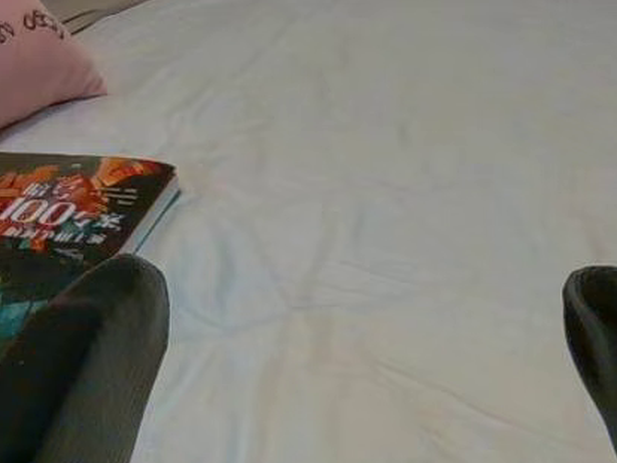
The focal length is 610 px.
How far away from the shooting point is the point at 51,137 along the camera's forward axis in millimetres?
519

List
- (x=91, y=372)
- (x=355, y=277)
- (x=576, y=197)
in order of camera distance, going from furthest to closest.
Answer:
(x=576, y=197)
(x=355, y=277)
(x=91, y=372)

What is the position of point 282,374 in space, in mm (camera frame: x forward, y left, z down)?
(297, 13, 71)

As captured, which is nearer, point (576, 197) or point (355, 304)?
point (355, 304)

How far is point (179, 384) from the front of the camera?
0.963 feet

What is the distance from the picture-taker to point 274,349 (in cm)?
31.1

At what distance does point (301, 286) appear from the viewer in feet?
1.153

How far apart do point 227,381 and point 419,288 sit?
0.124 metres

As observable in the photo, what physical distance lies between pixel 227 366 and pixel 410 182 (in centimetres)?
21.6

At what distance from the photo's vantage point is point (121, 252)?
0.362 meters

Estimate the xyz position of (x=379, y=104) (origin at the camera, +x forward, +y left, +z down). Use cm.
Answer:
(57.2, -6.8, -12.0)

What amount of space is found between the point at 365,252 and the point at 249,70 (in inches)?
13.80

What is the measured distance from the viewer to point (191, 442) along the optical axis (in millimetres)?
267

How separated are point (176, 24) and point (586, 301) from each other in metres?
0.786

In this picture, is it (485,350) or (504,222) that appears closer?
(485,350)

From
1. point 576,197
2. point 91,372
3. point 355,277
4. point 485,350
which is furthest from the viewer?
point 576,197

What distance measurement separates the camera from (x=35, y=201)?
1.342 feet

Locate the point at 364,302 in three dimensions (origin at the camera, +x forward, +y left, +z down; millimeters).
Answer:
(339, -32, 40)

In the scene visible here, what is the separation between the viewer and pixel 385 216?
41.1cm

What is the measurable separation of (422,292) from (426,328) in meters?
0.029

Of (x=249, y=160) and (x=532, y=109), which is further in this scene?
(x=532, y=109)

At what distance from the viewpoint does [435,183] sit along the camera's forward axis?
17.63 inches

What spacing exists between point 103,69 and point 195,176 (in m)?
0.284
